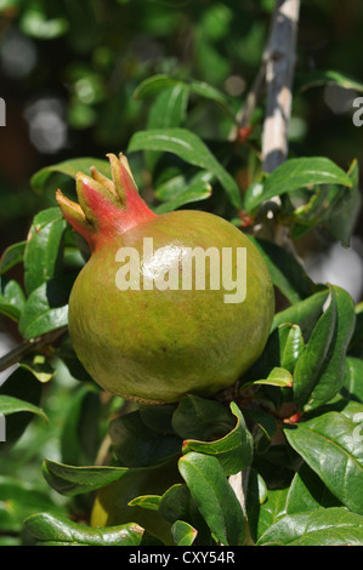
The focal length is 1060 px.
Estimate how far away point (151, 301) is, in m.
0.361
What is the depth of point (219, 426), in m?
0.395
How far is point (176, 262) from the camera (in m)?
0.366
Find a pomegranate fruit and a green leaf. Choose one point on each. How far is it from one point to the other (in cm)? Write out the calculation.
Pomegranate fruit: at (162, 295), depth ≈ 36.1 cm
Green leaf: at (80, 533), depth ≈ 38.0 cm
Offset across the image ≈ 9.0 cm
Depth offset = 38.0 - 36.1 = 1.9 cm
Straight-line distance = √(offset across the image² + depth offset²) = √(9.0² + 1.9²) = 9.2 cm
